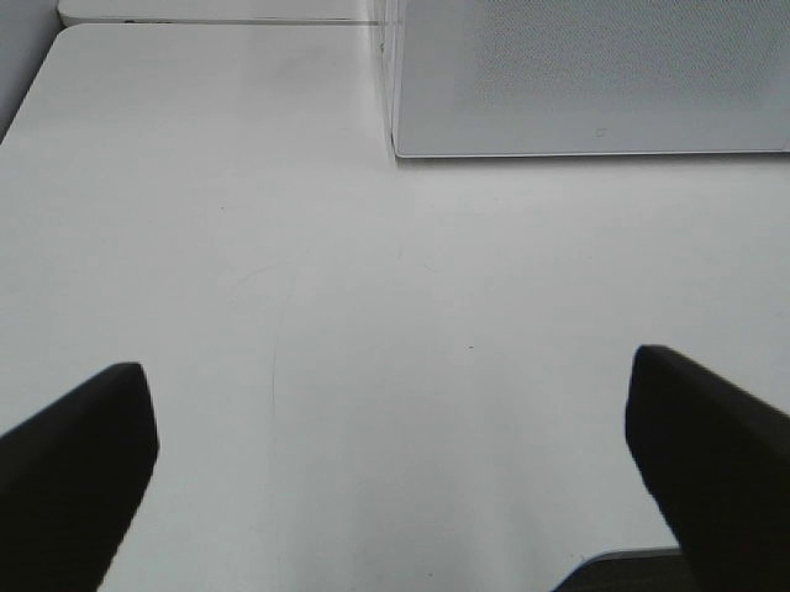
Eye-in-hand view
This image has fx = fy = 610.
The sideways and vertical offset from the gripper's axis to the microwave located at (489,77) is 78 mm right and 44 mm up.
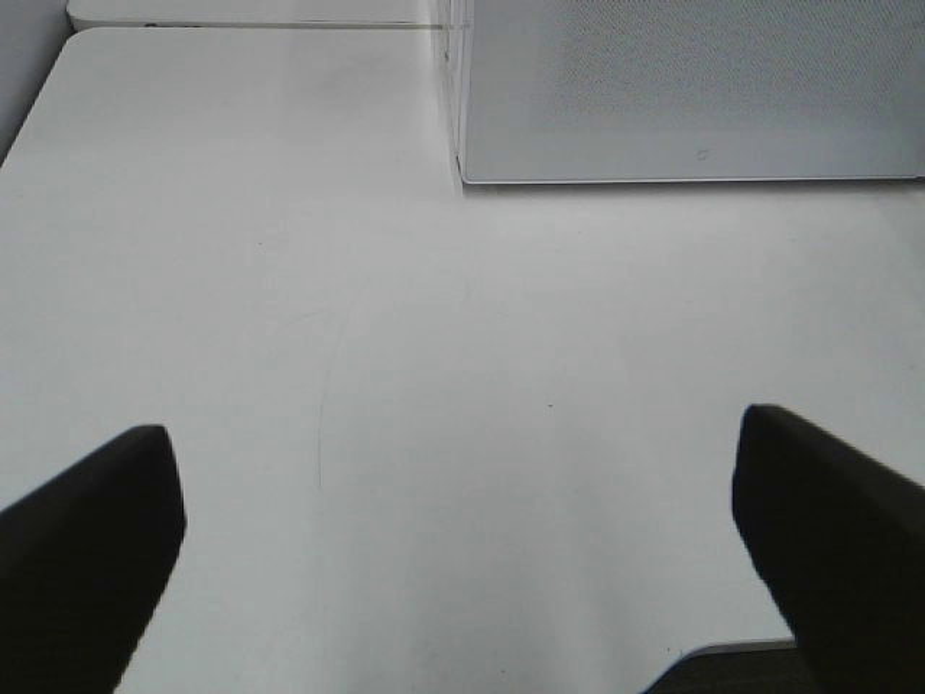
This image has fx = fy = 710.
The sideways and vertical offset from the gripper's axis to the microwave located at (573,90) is 79 mm right and 44 mm up.
